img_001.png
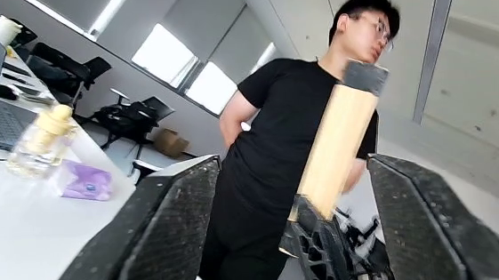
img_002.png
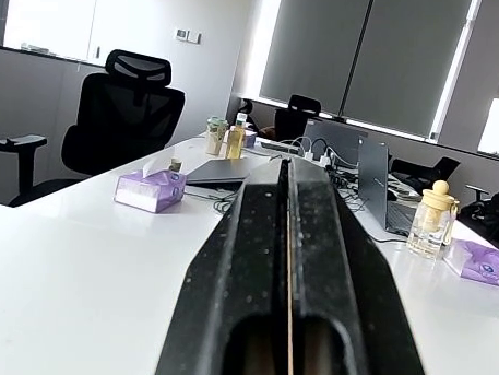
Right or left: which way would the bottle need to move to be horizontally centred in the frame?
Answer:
left
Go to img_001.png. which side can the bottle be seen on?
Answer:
left
